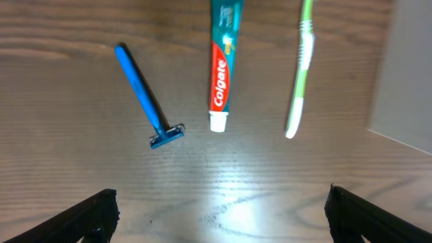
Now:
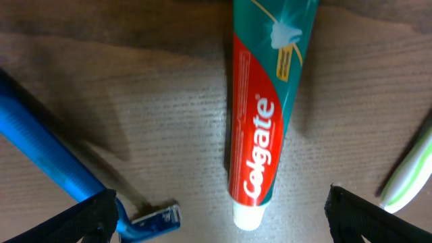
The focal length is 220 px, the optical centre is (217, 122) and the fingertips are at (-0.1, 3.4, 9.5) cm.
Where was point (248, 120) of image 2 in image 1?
[215, 69]
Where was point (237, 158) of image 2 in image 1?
[212, 87]
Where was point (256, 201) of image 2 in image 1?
[220, 108]
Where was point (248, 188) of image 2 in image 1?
[216, 101]
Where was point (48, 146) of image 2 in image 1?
[137, 76]
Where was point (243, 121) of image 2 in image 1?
[214, 70]
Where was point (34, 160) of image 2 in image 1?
[131, 82]
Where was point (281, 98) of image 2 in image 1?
[227, 60]
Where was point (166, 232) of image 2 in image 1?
[176, 136]
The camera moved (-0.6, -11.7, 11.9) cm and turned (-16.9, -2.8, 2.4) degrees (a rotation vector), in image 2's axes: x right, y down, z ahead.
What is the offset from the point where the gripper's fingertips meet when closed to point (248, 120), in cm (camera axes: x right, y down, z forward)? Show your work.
In image 1: (215, 69)
Lens distortion: small
Corrected for the turn = (215, 69) rotated by (16.9, 2.8, -2.4) degrees = (222, -7)
Parallax in y = -7 - 120 = -127 px
Pixels from centre = -7 - 122 = -129 px
Depth = (focal length × move down - pixels from centre × move ahead) / parallax = (220 × (-11.7) - (-129) × 11.9) / (-127) = (-2574 - (-1535.1)) / (-127) = -1038.9 / (-127) = 8.2 cm
Right of the camera = (x - centre x) × depth / focal length = (248 - 217) × 8.2 / 220 = 1.2 cm
Down from the camera = (y - centre y) × depth / focal length = (120 - 122) × 8.2 / 220 = -0.1 cm
Offset = (right, down, depth) - fingertips = (1.2, -0.1, 8.2) - (-0.1, 3.4, 9.5) = (1.3, -3.5, -1.3) cm
Is that point where the fingertips would close? no
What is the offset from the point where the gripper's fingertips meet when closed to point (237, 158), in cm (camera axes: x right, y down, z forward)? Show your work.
In image 1: (212, 87)
Lens distortion: small
Corrected for the turn = (212, 87) rotated by (16.9, 2.8, -2.4) degrees = (220, 15)
Parallax in y = 15 - 158 = -143 px
Pixels from centre = 15 - 122 = -107 px
Depth = (focal length × move down - pixels from centre × move ahead) / parallax = (220 × (-11.7) - (-107) × 11.9) / (-143) = (-2574 - (-1273.3)) / (-143) = -1300.7 / (-143) = 9.1 cm
Right of the camera = (x - centre x) × depth / focal length = (237 - 217) × 9.1 / 220 = 0.8 cm
Down from the camera = (y - centre y) × depth / focal length = (158 - 122) × 9.1 / 220 = 1.5 cm
Offset = (right, down, depth) - fingertips = (0.8, 1.5, 9.1) - (-0.1, 3.4, 9.5) = (0.9, -1.9, -0.4) cm
Is that point where the fingertips would close? no
